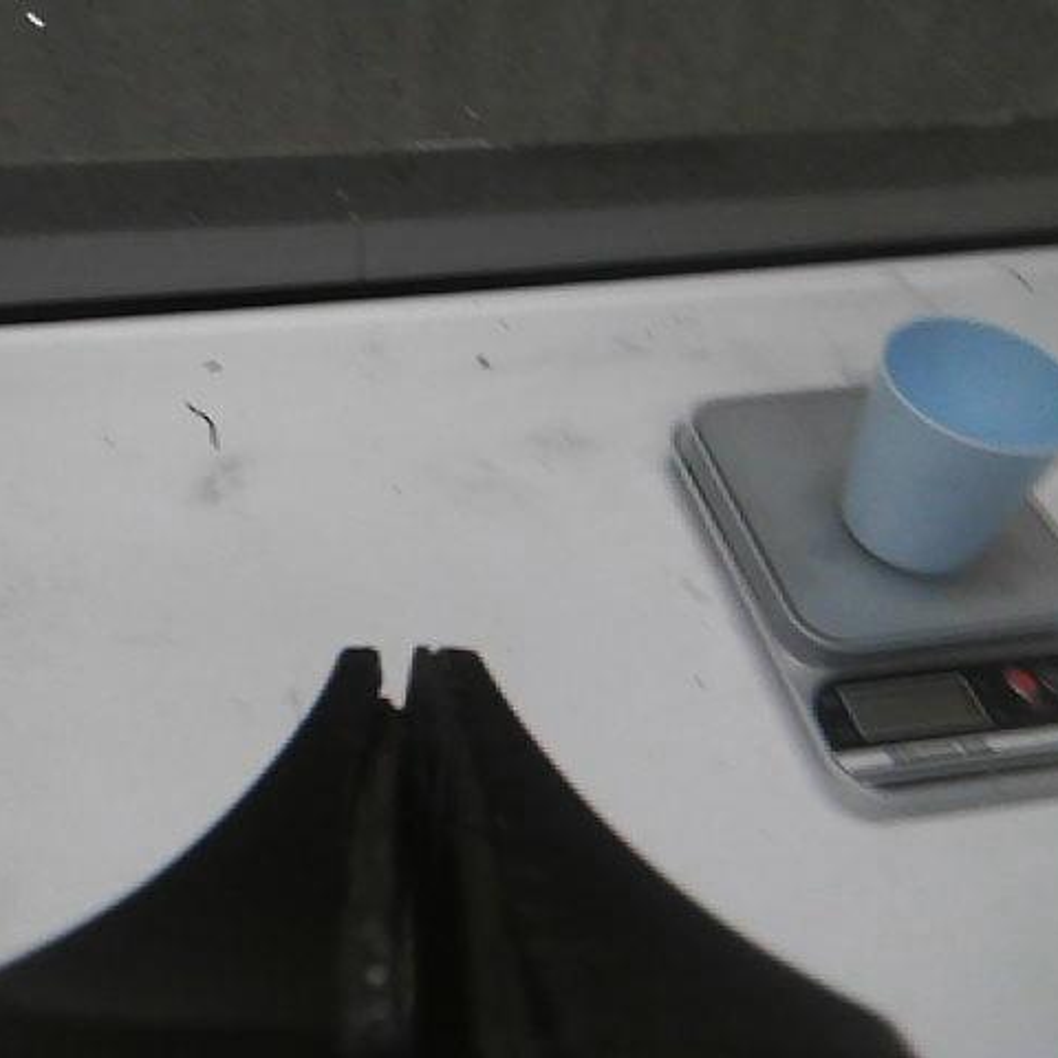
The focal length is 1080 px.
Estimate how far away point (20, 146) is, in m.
0.535
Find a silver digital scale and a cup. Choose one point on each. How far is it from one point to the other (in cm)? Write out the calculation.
Silver digital scale: at (964, 688), depth ≈ 43.4 cm
Cup: at (970, 413), depth ≈ 45.2 cm
Difference across the image ≈ 11.1 cm
Depth difference = 45.2 − 43.4 = 1.8 cm
Distance = √(difference across the image² + depth difference²) = √(11.1² + 1.8²) = 11.2 cm
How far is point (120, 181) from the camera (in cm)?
54.5
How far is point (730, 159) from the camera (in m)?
0.601
